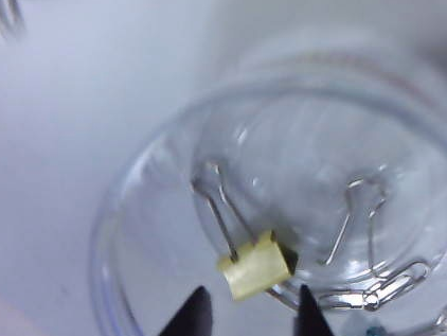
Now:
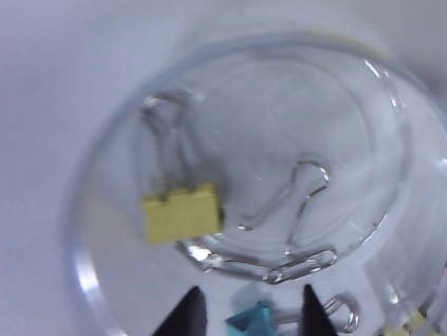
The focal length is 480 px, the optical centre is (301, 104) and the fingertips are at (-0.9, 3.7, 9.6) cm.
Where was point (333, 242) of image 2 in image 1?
[420, 252]
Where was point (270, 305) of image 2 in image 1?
[380, 332]
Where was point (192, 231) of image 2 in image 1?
[270, 280]
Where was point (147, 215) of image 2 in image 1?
[227, 276]
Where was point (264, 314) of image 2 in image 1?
out of view
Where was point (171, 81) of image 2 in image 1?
[200, 147]
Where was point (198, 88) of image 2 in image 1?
[229, 145]
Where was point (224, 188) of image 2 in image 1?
[289, 230]
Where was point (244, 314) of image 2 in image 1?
out of view
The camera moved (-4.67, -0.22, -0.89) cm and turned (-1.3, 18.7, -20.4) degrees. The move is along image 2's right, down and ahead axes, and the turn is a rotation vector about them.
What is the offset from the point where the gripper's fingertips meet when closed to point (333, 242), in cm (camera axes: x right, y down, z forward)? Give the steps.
Same point in image 1: (420, 252)
Lens distortion: small
With the camera's turn undone = (420, 252) rotated by (1.3, -18.7, 20.4) degrees = (208, 243)
Shift in x = 208 − 333 = -125 px
Pixels from centre = 208 − 301 = -93 px
Depth = (focal length × move right − pixels from centre × move ahead) / shift = (480 × (-4.67) − (-93) × (-0.89)) / (-125) = (-2241.6 − 82.77) / (-125) = -2324.37 / (-125) = 18.6 cm
Right of the camera = (x − centre x) × depth / focal length = (333 − 301) × 18.6 / 480 = 1.2 cm
Down from the camera = (y − centre y) × depth / focal length = (242 − 104) × 18.6 / 480 = 5.3 cm
From the fingertips = (right, down, depth) − fingertips = (1.2, 5.3, 18.6) − (-0.9, 3.7, 9.6) = (2.1, 1.6, 9.0) cm
Would the fingertips close on that exact spot? no
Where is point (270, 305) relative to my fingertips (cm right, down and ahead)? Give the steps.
Same point in image 1: (380, 332)
Lens distortion: small
With the camera's turn undone = (380, 332) rotated by (1.3, -18.7, 20.4) degrees = (141, 310)
Shift in x = 141 − 270 = -129 px
Pixels from centre = 141 − 301 = -160 px
Depth = (focal length × move right − pixels from centre × move ahead) / shift = (480 × (-4.67) − (-160) × (-0.89)) / (-129) = (-2241.6 − 142.4) / (-129) = -2384 / (-129) = 18.5 cm
Right of the camera = (x − centre x) × depth / focal length = (270 − 301) × 18.5 / 480 = -1.2 cm
Down from the camera = (y − centre y) × depth / focal length = (305 − 104) × 18.5 / 480 = 7.7 cm
From the fingertips = (right, down, depth) − fingertips = (-1.2, 7.7, 18.5) − (-0.9, 3.7, 9.6) = (-0.3, 4.0, 8.9) cm
Would the fingertips close on that exact spot? no
